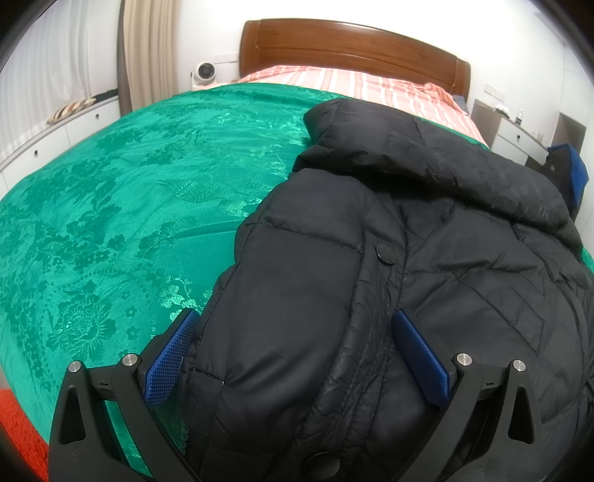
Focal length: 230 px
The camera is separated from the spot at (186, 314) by 9.6cm.
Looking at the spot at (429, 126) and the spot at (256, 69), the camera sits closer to the spot at (429, 126).
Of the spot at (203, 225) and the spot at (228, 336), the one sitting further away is the spot at (203, 225).
